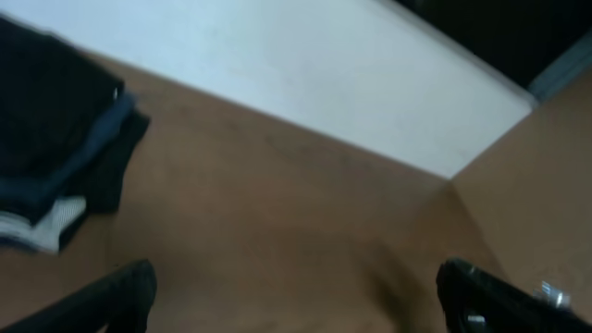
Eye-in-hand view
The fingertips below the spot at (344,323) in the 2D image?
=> no
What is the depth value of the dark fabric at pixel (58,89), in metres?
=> 0.374
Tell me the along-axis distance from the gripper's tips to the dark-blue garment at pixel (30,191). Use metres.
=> 0.214
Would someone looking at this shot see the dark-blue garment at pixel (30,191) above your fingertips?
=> yes
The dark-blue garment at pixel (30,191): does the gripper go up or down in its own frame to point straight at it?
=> down
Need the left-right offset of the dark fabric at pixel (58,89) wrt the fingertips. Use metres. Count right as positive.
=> -0.302
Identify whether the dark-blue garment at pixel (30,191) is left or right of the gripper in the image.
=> left
